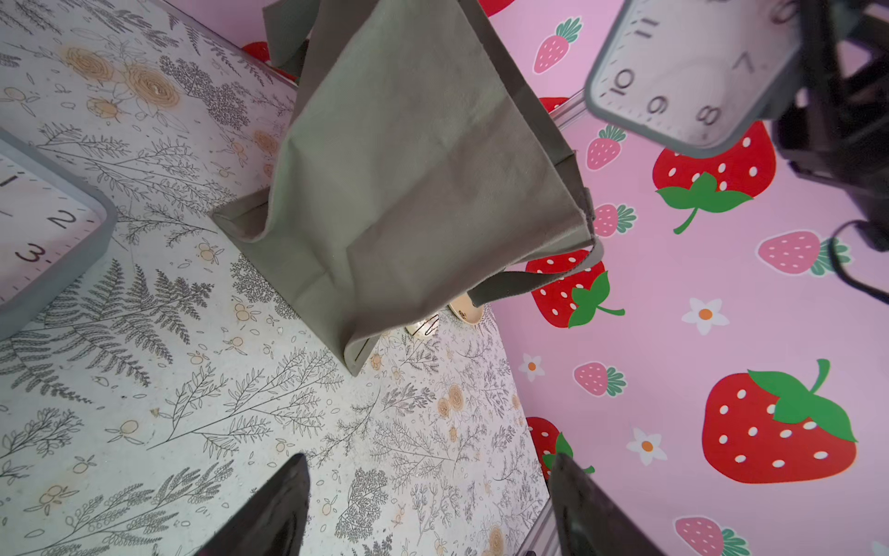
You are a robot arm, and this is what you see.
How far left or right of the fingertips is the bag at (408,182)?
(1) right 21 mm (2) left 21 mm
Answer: (2) left 21 mm
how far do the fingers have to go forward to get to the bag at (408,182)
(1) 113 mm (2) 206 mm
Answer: (2) 206 mm
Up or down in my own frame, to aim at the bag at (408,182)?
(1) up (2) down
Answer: (1) up
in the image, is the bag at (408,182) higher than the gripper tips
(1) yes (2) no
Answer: (1) yes
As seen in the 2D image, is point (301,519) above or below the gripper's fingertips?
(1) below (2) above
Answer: (1) below
